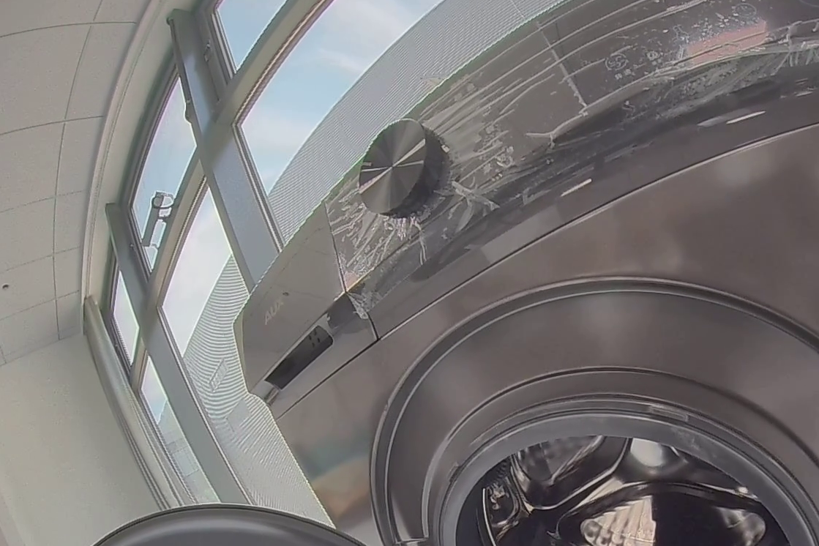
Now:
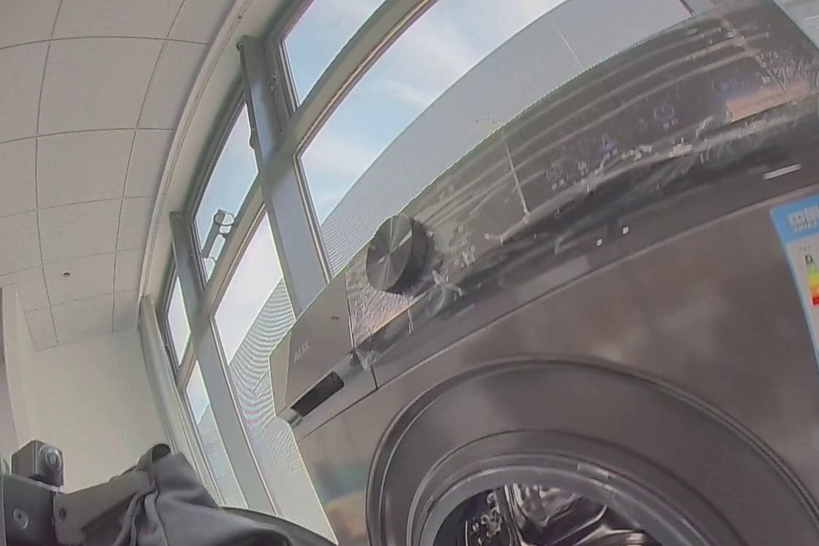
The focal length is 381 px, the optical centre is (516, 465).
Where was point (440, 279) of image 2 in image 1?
[465, 190]
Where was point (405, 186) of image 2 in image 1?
[352, 147]
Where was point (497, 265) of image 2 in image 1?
[542, 170]
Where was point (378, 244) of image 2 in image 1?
[376, 159]
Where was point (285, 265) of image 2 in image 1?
[233, 240]
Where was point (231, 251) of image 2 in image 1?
[174, 234]
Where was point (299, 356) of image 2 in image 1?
[271, 316]
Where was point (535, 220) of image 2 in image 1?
[596, 113]
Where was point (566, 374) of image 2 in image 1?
[635, 297]
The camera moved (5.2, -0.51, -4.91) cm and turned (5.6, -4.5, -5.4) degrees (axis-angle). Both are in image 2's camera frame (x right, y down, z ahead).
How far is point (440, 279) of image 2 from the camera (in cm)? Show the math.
Match in image 1: (465, 190)
Lens distortion: too large to triangulate
Estimated depth: about 24.3 cm
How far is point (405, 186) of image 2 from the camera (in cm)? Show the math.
Match in image 1: (352, 147)
Lens distortion: too large to triangulate
Estimated depth: about 106.3 cm
